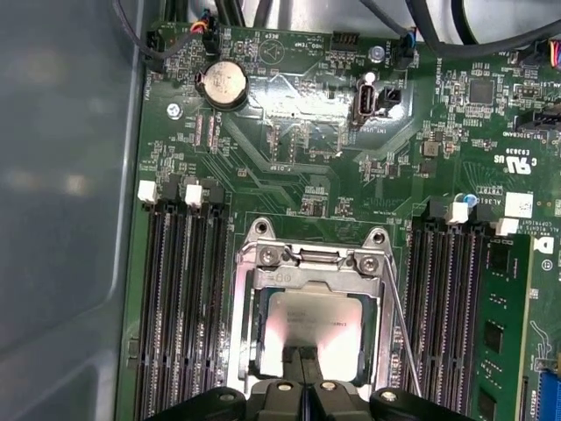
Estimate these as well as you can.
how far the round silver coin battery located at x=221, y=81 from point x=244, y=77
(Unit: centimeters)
around 1.1 centimeters
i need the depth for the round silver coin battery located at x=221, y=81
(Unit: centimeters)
around 16.2 centimeters
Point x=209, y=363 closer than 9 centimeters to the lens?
nope
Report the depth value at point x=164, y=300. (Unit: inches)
around 6.5 inches
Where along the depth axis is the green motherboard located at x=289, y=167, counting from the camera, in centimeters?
around 16.7 centimeters
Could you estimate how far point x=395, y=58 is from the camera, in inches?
around 6.5 inches
